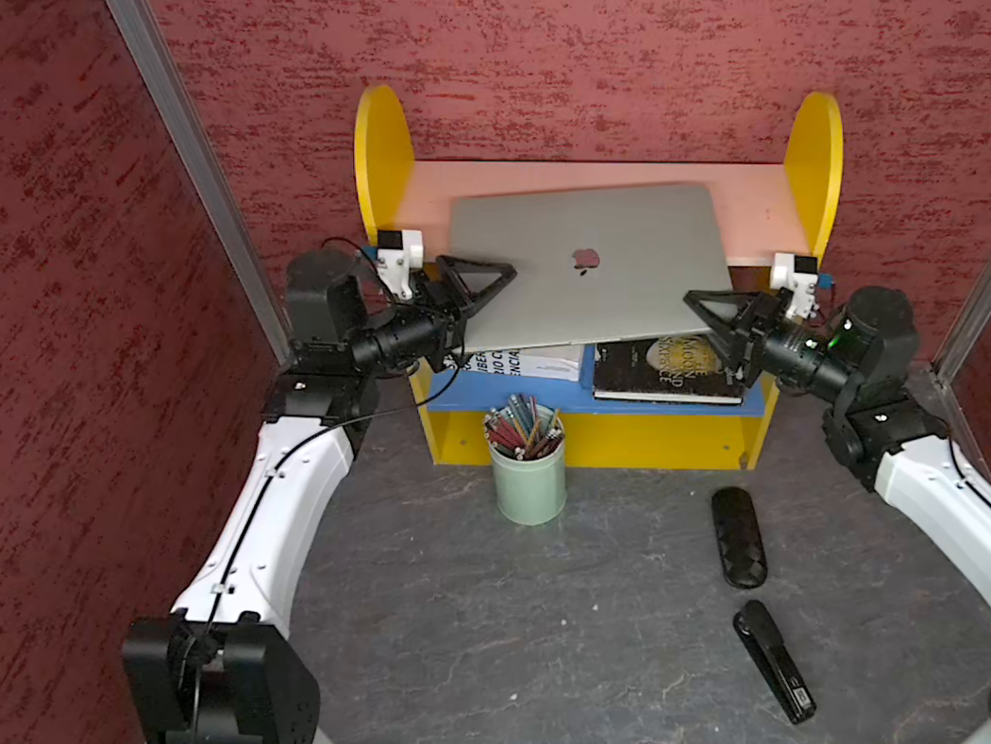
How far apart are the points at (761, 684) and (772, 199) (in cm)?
61.4
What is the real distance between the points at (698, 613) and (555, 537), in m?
0.23
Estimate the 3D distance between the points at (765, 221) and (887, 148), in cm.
28.0
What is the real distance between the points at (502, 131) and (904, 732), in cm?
93.5
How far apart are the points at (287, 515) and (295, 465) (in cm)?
4.6
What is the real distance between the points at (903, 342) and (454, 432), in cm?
72.9
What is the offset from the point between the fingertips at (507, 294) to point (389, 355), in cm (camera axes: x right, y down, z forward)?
-10.2, 7.4, -8.0
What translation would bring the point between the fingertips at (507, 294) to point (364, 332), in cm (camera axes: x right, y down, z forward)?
-12.1, 5.4, -9.3
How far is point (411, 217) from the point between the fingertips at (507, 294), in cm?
19.5
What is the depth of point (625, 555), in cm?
99.0
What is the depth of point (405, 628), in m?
0.92
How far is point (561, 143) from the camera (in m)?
0.94
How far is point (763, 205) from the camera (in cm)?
84.4
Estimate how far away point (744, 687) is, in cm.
87.3
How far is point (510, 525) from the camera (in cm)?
102.2
